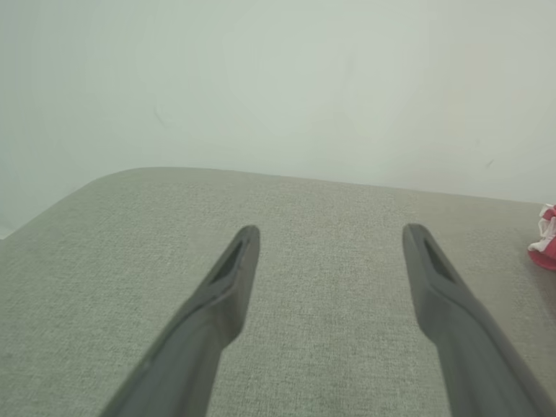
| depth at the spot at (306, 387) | 20.2 cm |
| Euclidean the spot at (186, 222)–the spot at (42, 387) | 18.2 cm |
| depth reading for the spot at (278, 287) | 27.2 cm |
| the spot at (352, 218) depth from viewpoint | 36.4 cm |
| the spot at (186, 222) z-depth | 36.3 cm |
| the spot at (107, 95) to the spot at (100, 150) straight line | 10.4 cm |
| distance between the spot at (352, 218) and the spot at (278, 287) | 13.1 cm |
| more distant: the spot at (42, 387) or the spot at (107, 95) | the spot at (107, 95) |
